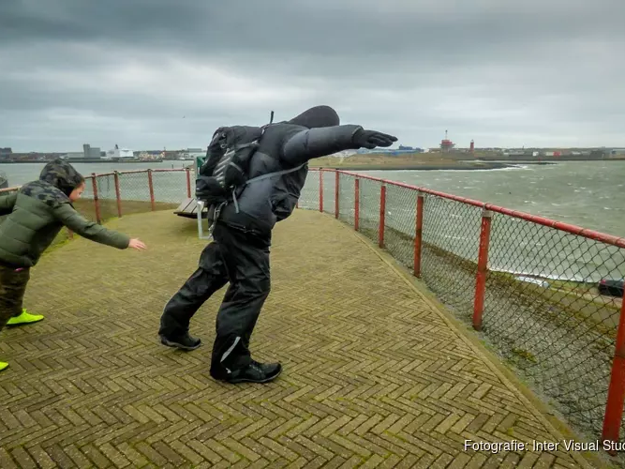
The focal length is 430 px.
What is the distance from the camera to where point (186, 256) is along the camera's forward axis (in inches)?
287

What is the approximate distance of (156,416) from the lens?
9.44ft

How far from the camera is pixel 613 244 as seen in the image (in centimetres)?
278

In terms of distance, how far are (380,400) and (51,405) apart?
236 centimetres

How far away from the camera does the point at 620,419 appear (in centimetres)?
270

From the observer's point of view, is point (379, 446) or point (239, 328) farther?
point (239, 328)

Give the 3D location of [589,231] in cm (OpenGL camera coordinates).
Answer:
(192, 2, -298)

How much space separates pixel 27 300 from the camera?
505 centimetres

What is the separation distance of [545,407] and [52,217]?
4041mm

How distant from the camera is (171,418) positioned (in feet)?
9.38

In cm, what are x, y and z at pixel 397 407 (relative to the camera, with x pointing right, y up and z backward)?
(60, -122, -302)

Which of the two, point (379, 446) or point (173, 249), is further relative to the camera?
point (173, 249)

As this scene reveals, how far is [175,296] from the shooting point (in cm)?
365

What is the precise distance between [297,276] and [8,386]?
12.0 ft

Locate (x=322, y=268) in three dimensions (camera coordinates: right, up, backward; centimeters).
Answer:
(16, -53, -656)

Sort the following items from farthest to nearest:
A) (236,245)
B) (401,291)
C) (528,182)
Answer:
(528,182), (401,291), (236,245)

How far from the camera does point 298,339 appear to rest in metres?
4.09

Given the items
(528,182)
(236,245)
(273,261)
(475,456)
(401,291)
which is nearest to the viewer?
(475,456)

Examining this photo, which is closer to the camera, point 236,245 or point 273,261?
point 236,245

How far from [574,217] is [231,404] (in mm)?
36262

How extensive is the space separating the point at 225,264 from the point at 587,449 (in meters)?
2.68

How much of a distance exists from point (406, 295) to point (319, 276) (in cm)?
137

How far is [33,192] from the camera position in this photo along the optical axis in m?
3.39
